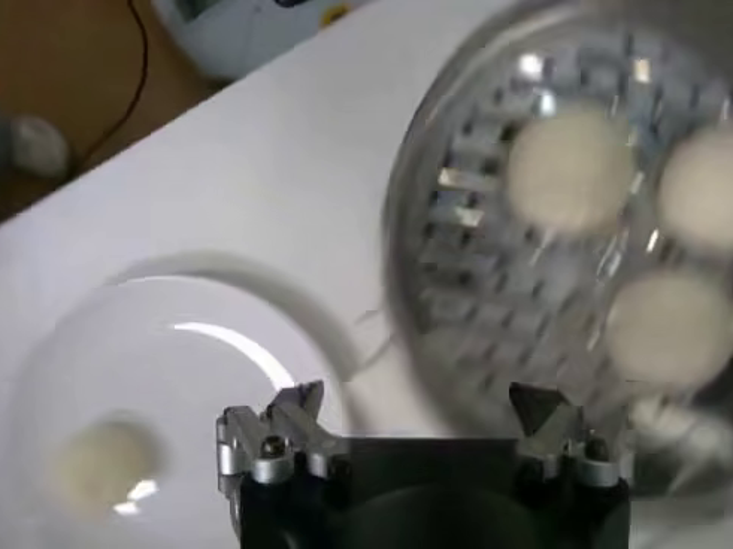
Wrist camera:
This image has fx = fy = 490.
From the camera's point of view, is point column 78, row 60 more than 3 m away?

No

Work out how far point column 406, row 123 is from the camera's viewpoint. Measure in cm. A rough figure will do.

Approximately 44 cm

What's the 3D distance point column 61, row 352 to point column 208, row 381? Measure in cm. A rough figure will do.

Approximately 13 cm

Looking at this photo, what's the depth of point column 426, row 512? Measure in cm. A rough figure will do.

Approximately 13 cm

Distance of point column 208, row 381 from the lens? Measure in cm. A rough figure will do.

Approximately 46 cm

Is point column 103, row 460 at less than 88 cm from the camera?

Yes

